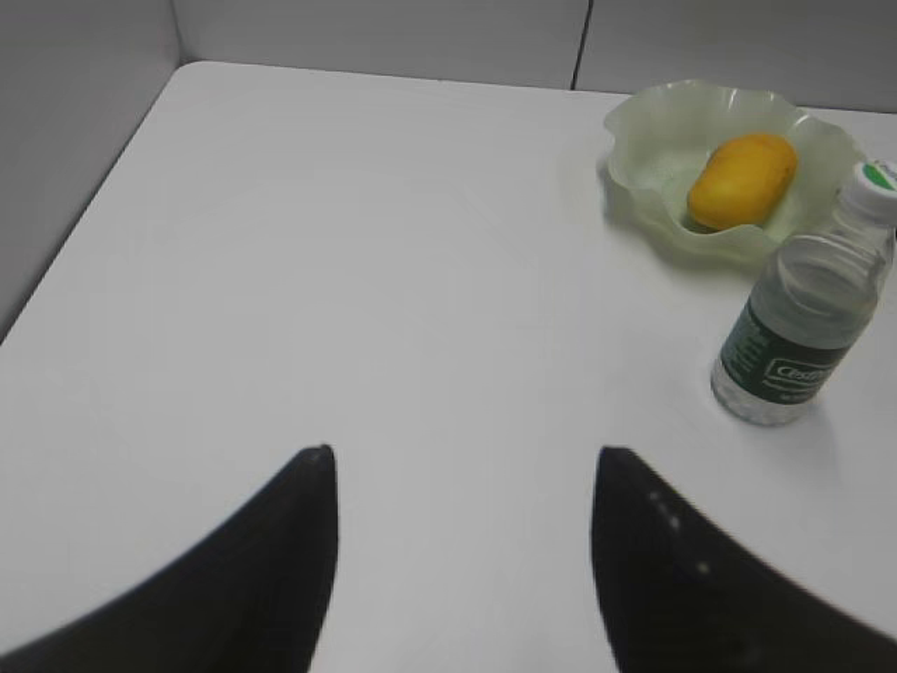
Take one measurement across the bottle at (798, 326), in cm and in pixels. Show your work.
True size ≈ 17.0 cm
Edges: (749, 420), (886, 161)
Apparent size = √((886 - 749)² + (420 - 161)²) = 293 px
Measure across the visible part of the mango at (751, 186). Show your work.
True size ≈ 6.3 cm
Edges: (708, 160), (778, 202)
Apparent size = √((778 - 708)² + (202 - 160)²) = 82 px
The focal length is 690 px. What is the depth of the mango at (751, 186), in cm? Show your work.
Depth = focal length · true size / apparent size = 690 · 6.3 / 82 = 53.0 cm
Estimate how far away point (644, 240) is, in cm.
54.9
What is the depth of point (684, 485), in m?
0.40
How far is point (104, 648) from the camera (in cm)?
6.4
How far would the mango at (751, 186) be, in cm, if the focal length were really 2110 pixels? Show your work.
Depth = focal length · true size / apparent size = 2110 · 6.3 / 82 = 162.1 cm
